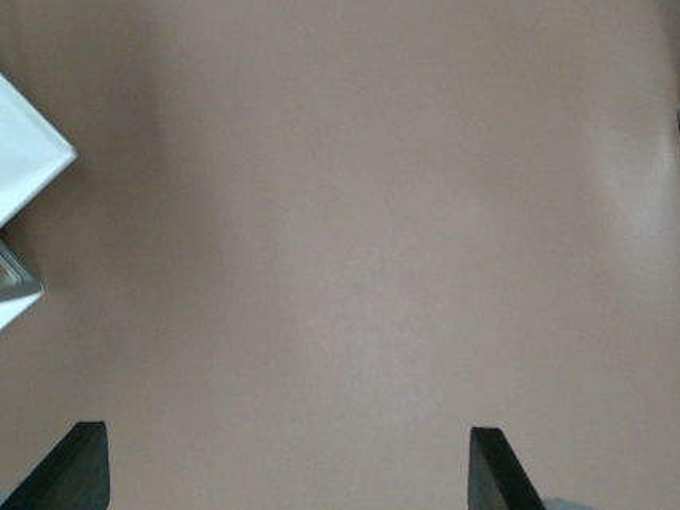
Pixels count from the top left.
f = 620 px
Find the depth of the spot at pixel <513, 394>. Approximately 53.3 centimeters
Report the depth value at the spot at pixel <437, 376>. Approximately 52.6 centimeters
In this picture, how far from the camera is the spot at pixel <429, 15>? Approximately 51.3 centimeters
Is the spot at pixel <112, 147> at less than 80 centimeters from the camera? True or false? True
From the spot at pixel <513, 394>, how far is the spot at pixel <519, 308>? Approximately 7.3 centimeters
Calculate the distance from the spot at pixel <349, 69> to the spot at pixel <437, 376>. Approximately 26.9 centimeters
Check: the spot at pixel <519, 308> nearer than 70 centimeters to camera? True or false? True
